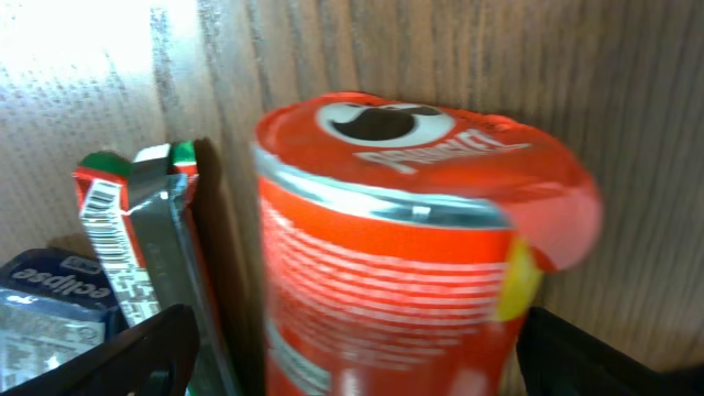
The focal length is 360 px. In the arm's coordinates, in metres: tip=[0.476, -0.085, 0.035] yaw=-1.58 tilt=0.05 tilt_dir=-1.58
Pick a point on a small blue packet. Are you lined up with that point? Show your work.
Small blue packet: pixel (59, 308)
Spot straight below the gripper: (346, 237)
Gap right in the picture: about -0.097 m
Gap up in the picture: about -0.014 m
Picture right, in the arm's axes = (cos(yaw), sin(yaw)) = (cos(-1.58), sin(-1.58)) = (-0.009, -1.000)
Picture up, in the arm's axes = (-sin(yaw), cos(yaw)) = (1.000, -0.009)
Move = gap right * picture right + gap up * picture up = -0.097 * (-0.009, -1.000) + (-0.014) * (1.000, -0.009) = (-0.013, 0.097) m
New position = tip + move = (0.476, -0.085) + (-0.013, 0.097) = (0.463, 0.012) m
Length of the move = sqrt((-0.013)^2 + 0.097^2) = 0.098 m
Lined up (within 0.02 m)? 0.098 >= 0.02, so no
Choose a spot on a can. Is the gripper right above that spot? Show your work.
Can: pixel (429, 202)
Spot straight below the gripper: (346, 237)
Gap right in the picture: about 0.011 m
Gap up in the picture: about 0.048 m
Picture right, in the arm's axes = (cos(yaw), sin(yaw)) = (cos(-1.58), sin(-1.58)) = (-0.009, -1.000)
Picture up, in the arm's axes = (-sin(yaw), cos(yaw)) = (1.000, -0.009)
Move = gap right * picture right + gap up * picture up = 0.011 * (-0.009, -1.000) + 0.048 * (1.000, -0.009) = (0.048, -0.011) m
New position = tip + move = (0.476, -0.085) + (0.048, -0.011) = (0.524, -0.096) m
Length of the move = sqrt(0.048^2 + (-0.011)^2) = 0.049 m
Lined up (within 0.02 m)? 0.049 >= 0.02, so no
